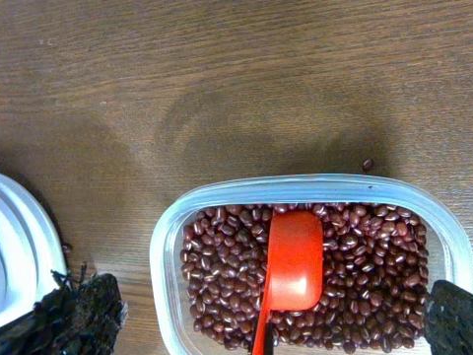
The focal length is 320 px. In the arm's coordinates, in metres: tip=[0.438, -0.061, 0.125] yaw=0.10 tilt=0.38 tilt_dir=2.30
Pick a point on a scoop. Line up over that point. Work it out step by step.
Scoop: at (295, 258)
Spot straight below the gripper: (310, 227)
Error right in the picture ≈ -0.005 m
Error up in the picture ≈ -0.013 m
Picture right, in the arm's axes = (cos(yaw), sin(yaw)) = (cos(0.10), sin(0.10)) = (0.995, 0.100)
Picture up, in the arm's axes = (-sin(yaw), cos(yaw)) = (-0.100, 0.995)
Move = error right · picture right + error up · picture up = -0.005 · (0.995, 0.100) + (-0.013) · (-0.100, 0.995) = (-0.004, -0.013) m
New position = tip + move = (0.438, -0.061) + (-0.004, -0.013) = (0.434, -0.074) m
Length of the move = √((-0.004)² + (-0.013)²) = 0.014 m
Lined up before the move (within 0.02 m)? 0.014 < 0.02, so yes
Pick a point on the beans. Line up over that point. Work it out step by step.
Beans: at (378, 276)
Spot straight below the gripper: (310, 227)
Error right in the picture ≈ 0.036 m
Error up in the picture ≈ -0.032 m
Picture right, in the arm's axes = (cos(yaw), sin(yaw)) = (cos(0.10), sin(0.10)) = (0.995, 0.100)
Picture up, in the arm's axes = (-sin(yaw), cos(yaw)) = (-0.100, 0.995)
Move = error right · picture right + error up · picture up = 0.036 · (0.995, 0.100) + (-0.032) · (-0.100, 0.995) = (0.039, -0.028) m
New position = tip + move = (0.438, -0.061) + (0.039, -0.028) = (0.477, -0.089) m
Length of the move = √(0.039² + (-0.028)²) = 0.048 m
Lined up before the move (within 0.02 m)? 0.048 ≥ 0.02, so no
